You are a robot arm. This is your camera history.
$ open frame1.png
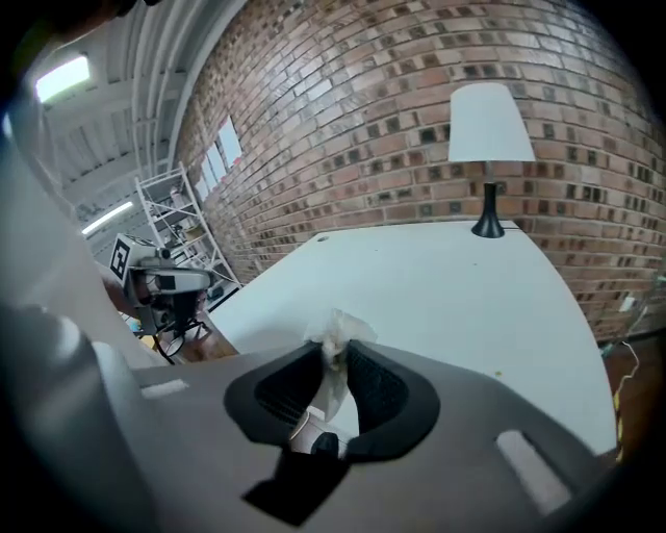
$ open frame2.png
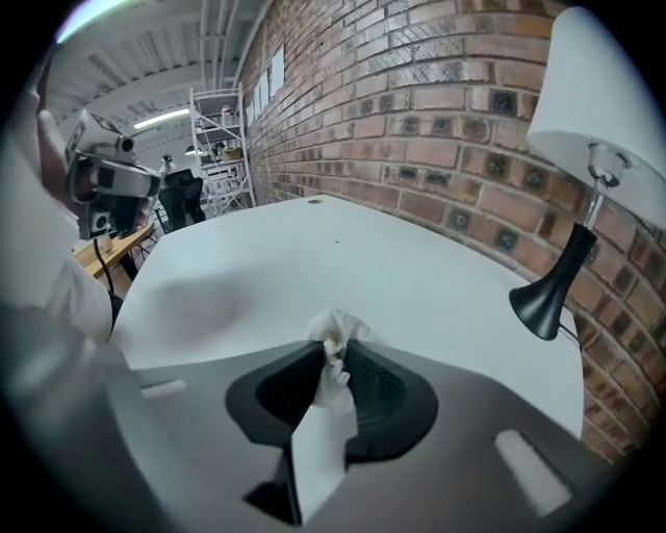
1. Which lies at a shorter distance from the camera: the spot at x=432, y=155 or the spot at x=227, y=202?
spot at x=432, y=155
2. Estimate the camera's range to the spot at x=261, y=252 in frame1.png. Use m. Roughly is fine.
1.27
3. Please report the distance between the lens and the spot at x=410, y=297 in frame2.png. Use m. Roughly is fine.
0.17
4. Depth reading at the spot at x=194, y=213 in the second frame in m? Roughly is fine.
1.49
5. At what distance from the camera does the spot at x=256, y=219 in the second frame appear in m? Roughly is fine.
0.39
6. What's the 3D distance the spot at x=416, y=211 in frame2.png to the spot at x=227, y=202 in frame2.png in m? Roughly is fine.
2.46
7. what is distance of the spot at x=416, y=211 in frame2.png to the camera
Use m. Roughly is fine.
0.35
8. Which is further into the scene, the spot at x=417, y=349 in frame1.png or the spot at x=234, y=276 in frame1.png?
spot at x=234, y=276 in frame1.png
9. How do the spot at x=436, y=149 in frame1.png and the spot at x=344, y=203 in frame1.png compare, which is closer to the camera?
spot at x=436, y=149 in frame1.png
